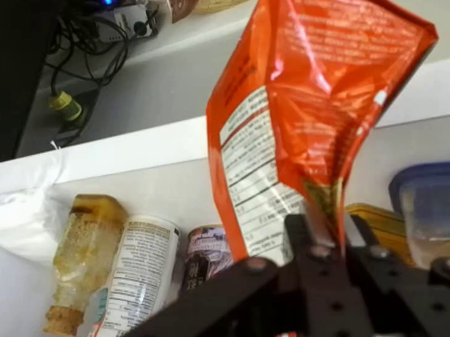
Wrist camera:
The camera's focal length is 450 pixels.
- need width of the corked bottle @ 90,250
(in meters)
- 0.05 m.
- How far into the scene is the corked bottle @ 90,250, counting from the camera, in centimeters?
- 38 cm.
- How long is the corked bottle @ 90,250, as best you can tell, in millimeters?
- 119 mm.
